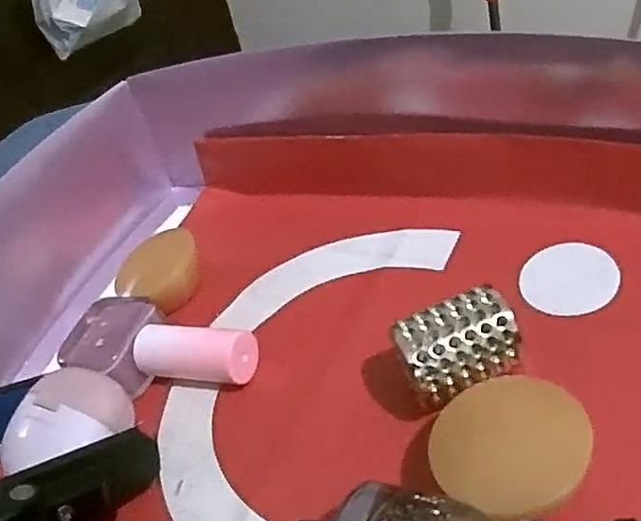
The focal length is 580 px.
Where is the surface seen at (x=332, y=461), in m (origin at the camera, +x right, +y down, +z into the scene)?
(0.002, 0.054, 0.151)

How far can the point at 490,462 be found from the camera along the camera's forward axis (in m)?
0.12

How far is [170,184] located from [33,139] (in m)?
0.33

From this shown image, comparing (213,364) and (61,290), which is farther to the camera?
(61,290)

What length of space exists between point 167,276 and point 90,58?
102.7 cm

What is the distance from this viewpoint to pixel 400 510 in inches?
4.07

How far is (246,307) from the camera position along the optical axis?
21.2 centimetres

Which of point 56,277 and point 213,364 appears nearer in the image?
point 213,364

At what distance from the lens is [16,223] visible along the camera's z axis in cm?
23.7

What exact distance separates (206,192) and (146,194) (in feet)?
0.13

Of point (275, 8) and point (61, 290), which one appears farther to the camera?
point (275, 8)

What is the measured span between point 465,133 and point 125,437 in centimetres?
15.3

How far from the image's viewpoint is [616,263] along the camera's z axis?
168 mm

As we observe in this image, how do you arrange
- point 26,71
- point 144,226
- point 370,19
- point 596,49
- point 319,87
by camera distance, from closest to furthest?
point 596,49 < point 319,87 < point 144,226 < point 26,71 < point 370,19

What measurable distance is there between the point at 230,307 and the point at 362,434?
0.08 metres

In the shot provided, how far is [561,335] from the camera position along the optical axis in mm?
156

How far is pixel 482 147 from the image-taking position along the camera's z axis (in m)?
0.20

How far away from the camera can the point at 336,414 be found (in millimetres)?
163

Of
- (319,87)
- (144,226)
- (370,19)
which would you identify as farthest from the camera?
(370,19)

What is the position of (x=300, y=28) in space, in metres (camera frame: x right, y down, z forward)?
(-0.078, -0.603, 1.435)

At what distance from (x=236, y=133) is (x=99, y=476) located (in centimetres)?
16.7

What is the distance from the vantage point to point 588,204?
0.19 metres

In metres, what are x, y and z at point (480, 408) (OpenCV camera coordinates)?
(0.037, 0.034, 0.128)
